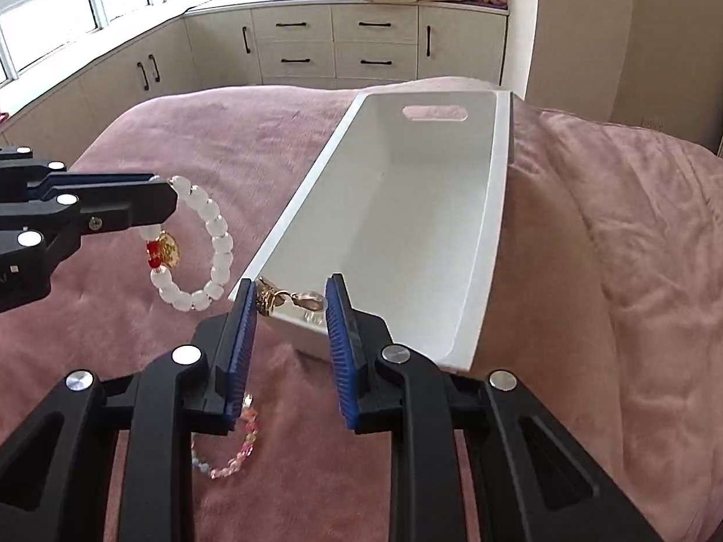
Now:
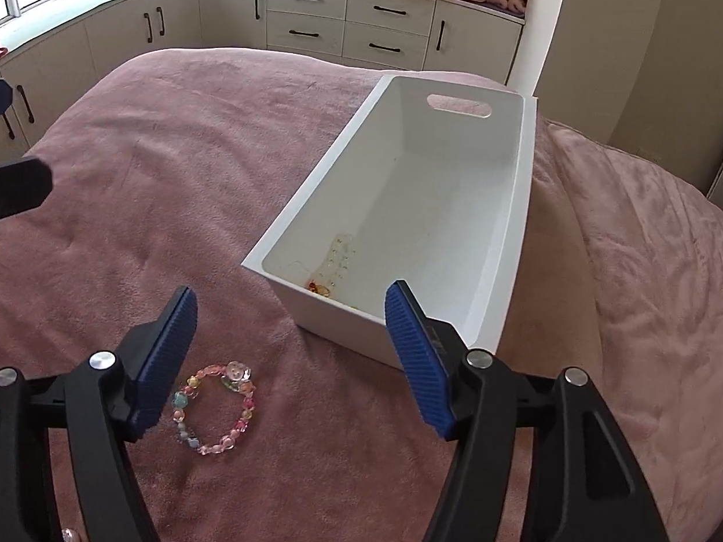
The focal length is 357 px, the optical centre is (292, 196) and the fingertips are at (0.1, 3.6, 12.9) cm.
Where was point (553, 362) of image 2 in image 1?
[557, 357]
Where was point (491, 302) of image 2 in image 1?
[468, 303]
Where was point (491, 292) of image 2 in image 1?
[468, 293]
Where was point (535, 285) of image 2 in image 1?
[532, 281]
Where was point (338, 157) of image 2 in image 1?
[316, 182]
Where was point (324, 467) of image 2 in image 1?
[327, 484]
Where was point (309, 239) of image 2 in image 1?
[297, 264]
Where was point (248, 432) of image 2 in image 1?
[253, 454]
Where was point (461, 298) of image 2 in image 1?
[452, 303]
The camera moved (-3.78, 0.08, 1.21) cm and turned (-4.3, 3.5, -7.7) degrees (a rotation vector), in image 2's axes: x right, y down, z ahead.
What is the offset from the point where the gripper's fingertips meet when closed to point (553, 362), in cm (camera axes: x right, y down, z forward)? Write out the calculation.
Match in image 1: (557, 357)
Lens distortion: too large to triangulate
Depth by eye ≈ 21.1 cm
Right of the camera ≈ 21.6 cm
Down from the camera ≈ 13.8 cm
From the fingertips = (right, down, depth) - fingertips = (21.6, 13.8, 21.1) - (0.1, 3.6, 12.9) = (21.5, 10.2, 8.2) cm
Would closing now pinch that exact spot? no
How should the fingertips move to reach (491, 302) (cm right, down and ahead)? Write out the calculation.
Match in image 1: (468, 303)
Lens distortion: too large to triangulate
Depth by eye ≈ 18.5 cm
Right of the camera ≈ 12.0 cm
Down from the camera ≈ 6.4 cm
From the fingertips = (right, down, depth) - fingertips = (12.0, 6.4, 18.5) - (0.1, 3.6, 12.9) = (11.9, 2.8, 5.6) cm
Would closing now pinch that exact spot? no
